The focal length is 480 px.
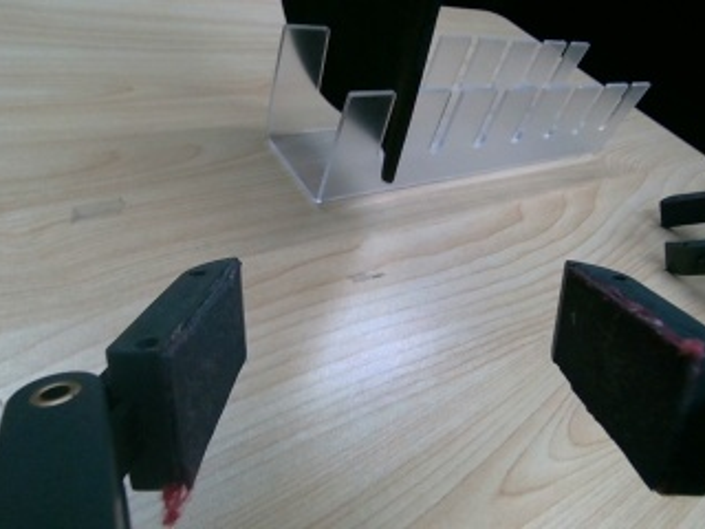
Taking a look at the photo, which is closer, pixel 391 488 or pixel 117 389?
pixel 117 389

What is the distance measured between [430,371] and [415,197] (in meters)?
0.123

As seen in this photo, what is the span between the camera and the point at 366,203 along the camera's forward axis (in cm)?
27.4

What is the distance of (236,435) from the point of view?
16.4cm

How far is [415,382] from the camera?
200 mm

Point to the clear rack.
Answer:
[461, 126]

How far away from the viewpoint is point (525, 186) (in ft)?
1.123

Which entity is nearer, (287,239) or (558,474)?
(558,474)

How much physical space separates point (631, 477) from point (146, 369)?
0.212 metres

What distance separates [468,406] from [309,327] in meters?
0.075

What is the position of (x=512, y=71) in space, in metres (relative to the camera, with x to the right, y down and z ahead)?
(0.128, -0.155, 0.379)

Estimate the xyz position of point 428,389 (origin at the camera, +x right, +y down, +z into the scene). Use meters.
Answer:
(0.032, 0.053, 0.200)

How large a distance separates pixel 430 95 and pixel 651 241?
21.3 cm

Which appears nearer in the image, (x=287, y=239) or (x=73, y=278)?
(x=73, y=278)

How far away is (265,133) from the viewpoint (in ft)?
0.958

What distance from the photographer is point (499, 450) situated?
0.190 meters

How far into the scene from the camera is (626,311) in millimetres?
77

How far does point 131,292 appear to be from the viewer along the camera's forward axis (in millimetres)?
191
